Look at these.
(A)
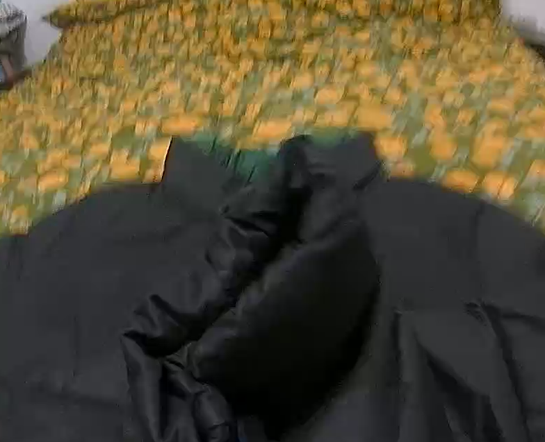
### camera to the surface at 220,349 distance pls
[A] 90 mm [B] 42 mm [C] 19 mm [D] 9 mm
A

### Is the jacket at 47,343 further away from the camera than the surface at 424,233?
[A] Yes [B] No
B

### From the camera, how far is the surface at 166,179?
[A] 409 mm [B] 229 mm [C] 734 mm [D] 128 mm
A

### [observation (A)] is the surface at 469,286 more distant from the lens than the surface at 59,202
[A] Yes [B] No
B

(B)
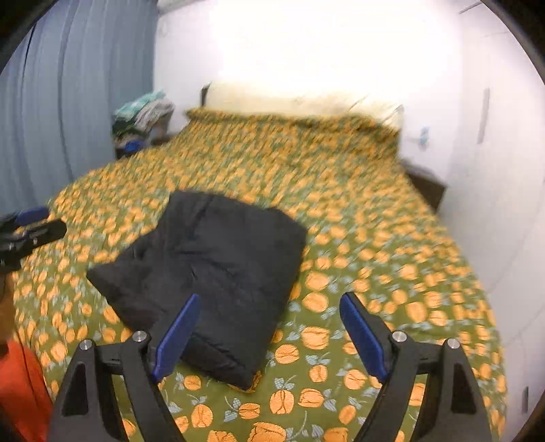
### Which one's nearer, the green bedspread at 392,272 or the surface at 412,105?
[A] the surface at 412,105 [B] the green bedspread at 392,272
B

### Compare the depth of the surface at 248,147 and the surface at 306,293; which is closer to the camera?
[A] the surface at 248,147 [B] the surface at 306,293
B

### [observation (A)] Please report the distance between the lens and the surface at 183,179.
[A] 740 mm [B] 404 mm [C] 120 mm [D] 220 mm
B

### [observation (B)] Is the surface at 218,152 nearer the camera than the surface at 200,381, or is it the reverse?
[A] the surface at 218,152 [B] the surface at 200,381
B

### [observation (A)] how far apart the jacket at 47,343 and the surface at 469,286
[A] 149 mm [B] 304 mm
B

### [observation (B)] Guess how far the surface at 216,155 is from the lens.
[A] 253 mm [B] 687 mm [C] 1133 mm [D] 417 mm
C

